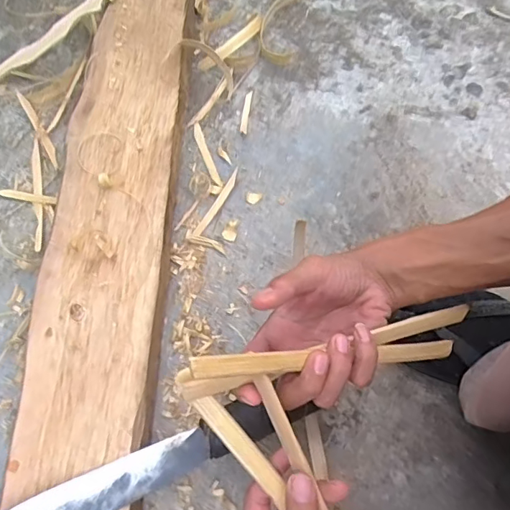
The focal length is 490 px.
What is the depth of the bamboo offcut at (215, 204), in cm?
56.0
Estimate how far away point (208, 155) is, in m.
0.583
